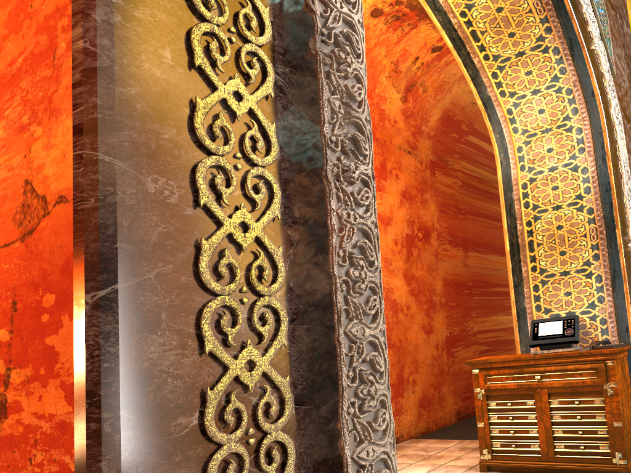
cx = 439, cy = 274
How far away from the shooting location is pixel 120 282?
1056 mm

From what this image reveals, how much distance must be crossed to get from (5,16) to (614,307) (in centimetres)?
445

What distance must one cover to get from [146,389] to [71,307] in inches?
8.6

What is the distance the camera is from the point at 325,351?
58.9 inches

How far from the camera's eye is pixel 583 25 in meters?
4.69

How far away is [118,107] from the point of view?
110 centimetres

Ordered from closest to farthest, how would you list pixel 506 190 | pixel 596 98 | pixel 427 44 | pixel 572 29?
pixel 572 29, pixel 596 98, pixel 506 190, pixel 427 44

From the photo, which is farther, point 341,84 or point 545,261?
point 545,261

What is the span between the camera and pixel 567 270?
500 centimetres

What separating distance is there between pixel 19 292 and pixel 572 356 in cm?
395

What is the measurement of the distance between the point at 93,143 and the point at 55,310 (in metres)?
0.35

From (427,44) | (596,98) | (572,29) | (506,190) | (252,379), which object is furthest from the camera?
(427,44)

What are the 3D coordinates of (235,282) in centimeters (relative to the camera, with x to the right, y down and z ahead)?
(-50, 2, 127)

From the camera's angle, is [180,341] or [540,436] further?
[540,436]

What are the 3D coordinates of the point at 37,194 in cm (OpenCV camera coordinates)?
(-89, -17, 115)

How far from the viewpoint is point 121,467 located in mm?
1009

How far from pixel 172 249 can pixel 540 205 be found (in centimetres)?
436

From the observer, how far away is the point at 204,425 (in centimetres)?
115

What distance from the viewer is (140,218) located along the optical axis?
1109 millimetres

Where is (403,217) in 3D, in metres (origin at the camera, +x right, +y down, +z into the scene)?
(-0.57, -0.81, 7.49)

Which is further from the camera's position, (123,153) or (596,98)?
(596,98)

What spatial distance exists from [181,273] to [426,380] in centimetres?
643

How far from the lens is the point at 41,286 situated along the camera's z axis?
43.8 inches
